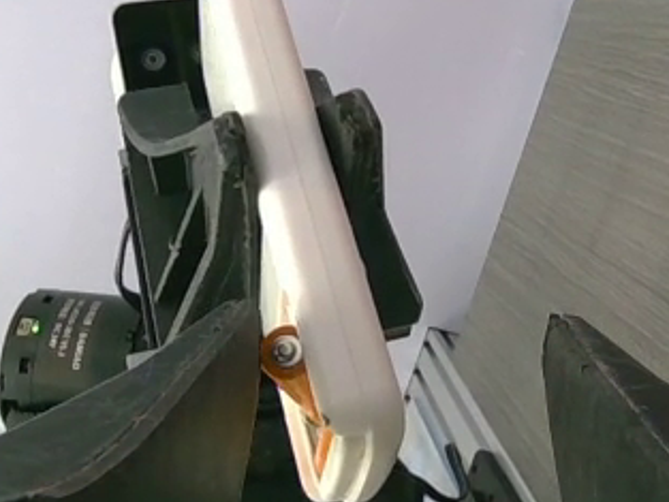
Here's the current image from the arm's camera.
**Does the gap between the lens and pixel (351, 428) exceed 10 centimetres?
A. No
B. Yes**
B. Yes

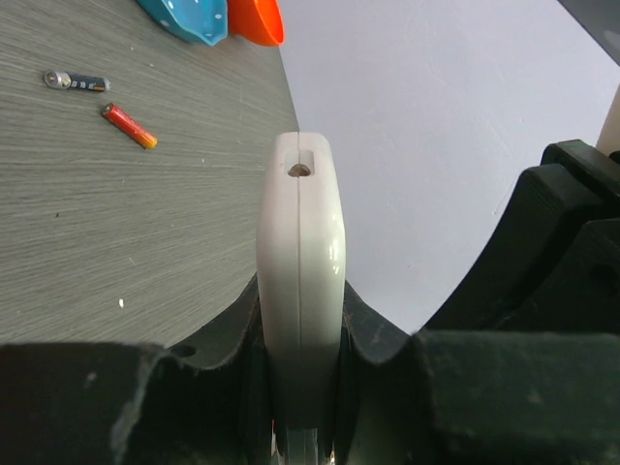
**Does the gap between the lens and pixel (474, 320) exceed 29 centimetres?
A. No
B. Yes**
A. No

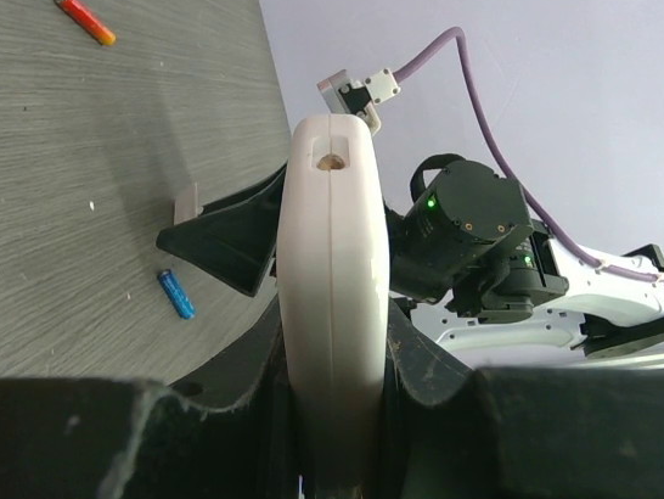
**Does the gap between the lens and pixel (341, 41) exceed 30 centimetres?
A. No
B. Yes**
B. Yes

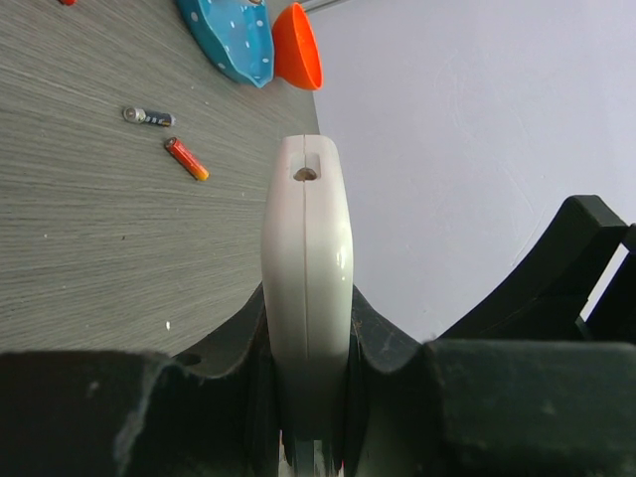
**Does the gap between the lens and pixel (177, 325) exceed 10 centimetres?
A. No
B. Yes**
B. Yes

